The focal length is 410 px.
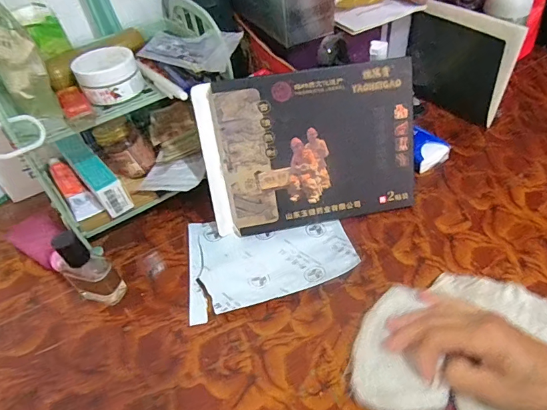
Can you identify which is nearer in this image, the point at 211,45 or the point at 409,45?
the point at 211,45

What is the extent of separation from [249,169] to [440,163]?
10.15 inches

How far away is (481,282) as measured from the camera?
382 millimetres

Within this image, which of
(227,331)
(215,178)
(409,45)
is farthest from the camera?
(409,45)

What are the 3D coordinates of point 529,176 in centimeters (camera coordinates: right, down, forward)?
(31.8, -3.6, 47.9)

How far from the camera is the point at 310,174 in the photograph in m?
0.44

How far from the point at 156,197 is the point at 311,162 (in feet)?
0.61

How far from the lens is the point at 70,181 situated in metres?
0.49

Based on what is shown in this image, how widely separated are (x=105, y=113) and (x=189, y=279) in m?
0.18

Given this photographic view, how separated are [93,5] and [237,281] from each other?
36.5cm

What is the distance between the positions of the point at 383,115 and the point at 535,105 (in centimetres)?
32.8

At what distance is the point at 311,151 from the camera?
431 millimetres

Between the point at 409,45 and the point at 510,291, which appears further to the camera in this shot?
the point at 409,45

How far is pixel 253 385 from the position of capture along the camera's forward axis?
351 mm

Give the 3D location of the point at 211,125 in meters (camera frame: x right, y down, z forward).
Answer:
(-0.061, -0.080, 0.417)

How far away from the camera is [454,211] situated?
455 millimetres

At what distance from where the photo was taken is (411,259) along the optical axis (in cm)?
42.0

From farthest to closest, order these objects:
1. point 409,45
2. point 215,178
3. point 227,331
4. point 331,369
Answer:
1. point 409,45
2. point 215,178
3. point 227,331
4. point 331,369

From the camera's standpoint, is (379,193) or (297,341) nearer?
(297,341)

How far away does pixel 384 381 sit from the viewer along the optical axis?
1.079ft

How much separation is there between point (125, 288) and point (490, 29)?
515 millimetres

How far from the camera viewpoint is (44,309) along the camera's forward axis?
0.43m

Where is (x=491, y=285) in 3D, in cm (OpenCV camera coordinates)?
(21.3, 7.9, 37.8)
